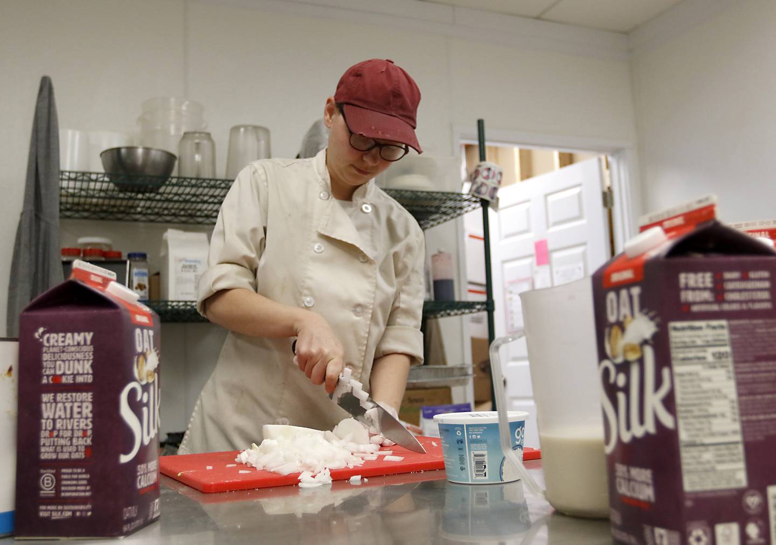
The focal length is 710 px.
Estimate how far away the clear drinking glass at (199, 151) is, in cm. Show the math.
Edges: (196, 130), (196, 178)
Physical size ≈ 15.8 cm
Size in pixels = 178 - 130 = 48 px
Distance from the camera = focal length · physical size / size in pixels = 710 · 15.8 / 48 = 233.7 cm
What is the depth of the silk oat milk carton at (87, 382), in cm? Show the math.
Edges: (83, 260), (78, 537)
Physical size ≈ 20.9 cm
Size in pixels = √((83 - 78)² + (537 - 260)²) = 277 px
Distance from the camera = focal length · physical size / size in pixels = 710 · 20.9 / 277 = 53.6 cm
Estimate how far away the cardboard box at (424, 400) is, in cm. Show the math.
Edges: (402, 403), (452, 403)
Physical size ≈ 18.3 cm
Size in pixels = 452 - 402 = 50 px
Distance from the camera = focal length · physical size / size in pixels = 710 · 18.3 / 50 = 259.9 cm
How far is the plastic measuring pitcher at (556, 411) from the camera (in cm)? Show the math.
Edges: (540, 289), (558, 512)
Physical size ≈ 18.3 cm
Size in pixels = √((558 - 540)² + (512 - 289)²) = 224 px
Distance from the camera = focal length · physical size / size in pixels = 710 · 18.3 / 224 = 58.0 cm
